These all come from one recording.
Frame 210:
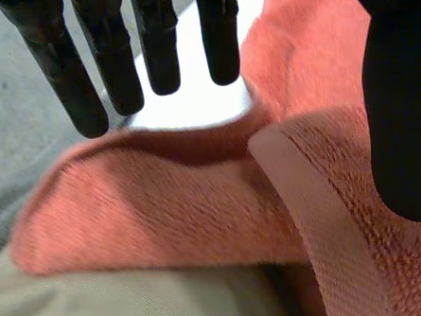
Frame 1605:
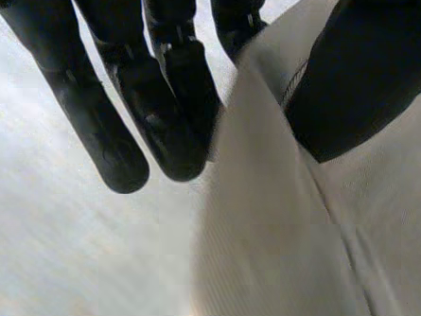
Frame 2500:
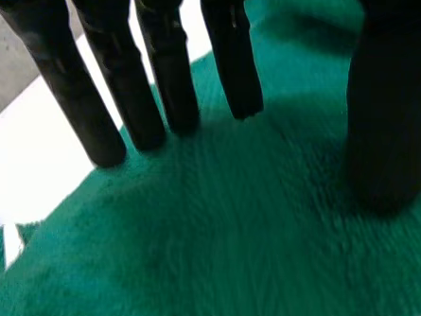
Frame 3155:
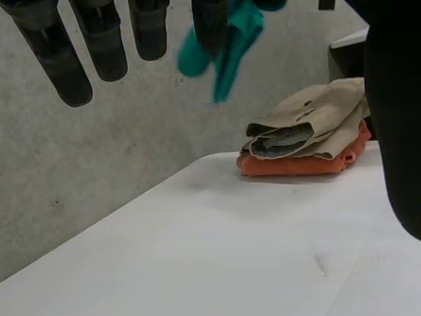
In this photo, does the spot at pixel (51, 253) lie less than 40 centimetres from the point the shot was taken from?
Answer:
No
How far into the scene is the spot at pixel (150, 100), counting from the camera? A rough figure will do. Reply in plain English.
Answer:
90 centimetres.
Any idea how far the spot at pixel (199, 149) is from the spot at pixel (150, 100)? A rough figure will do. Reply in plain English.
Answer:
About 21 centimetres.
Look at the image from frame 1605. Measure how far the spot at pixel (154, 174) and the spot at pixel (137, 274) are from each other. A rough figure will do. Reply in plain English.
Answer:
Somewhere around 16 centimetres.
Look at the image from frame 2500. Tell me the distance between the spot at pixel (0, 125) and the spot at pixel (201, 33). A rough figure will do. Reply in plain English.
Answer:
I get 33 centimetres.
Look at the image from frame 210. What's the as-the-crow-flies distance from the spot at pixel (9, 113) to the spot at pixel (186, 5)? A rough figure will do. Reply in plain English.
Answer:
Roughly 33 centimetres in a straight line.
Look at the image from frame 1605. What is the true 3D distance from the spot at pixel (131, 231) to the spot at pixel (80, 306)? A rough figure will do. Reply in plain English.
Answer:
It comes to 12 centimetres.
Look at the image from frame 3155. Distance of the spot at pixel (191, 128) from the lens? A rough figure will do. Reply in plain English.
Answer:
About 100 centimetres from the camera.
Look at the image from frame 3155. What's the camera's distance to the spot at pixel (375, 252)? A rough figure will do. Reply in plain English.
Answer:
40 centimetres or so.
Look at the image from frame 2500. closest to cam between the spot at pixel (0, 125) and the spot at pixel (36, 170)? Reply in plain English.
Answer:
The spot at pixel (36, 170) is the nearer one.
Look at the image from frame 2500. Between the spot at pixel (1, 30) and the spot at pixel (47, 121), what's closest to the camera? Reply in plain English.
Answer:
The spot at pixel (47, 121) is the nearer one.
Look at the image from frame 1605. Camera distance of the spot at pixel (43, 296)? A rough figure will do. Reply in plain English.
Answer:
Roughly 52 centimetres from the viewpoint.
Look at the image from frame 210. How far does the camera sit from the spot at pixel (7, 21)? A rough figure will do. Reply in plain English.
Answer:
Estimated at 53 centimetres.
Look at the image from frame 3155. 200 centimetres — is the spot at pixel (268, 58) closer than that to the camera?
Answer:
Yes
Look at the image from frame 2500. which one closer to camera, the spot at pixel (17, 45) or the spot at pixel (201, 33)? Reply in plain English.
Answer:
The spot at pixel (201, 33) is closer.
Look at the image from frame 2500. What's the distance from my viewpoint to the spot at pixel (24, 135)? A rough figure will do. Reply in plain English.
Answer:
Roughly 39 centimetres.
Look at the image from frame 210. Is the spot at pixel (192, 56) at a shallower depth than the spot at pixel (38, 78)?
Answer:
Yes
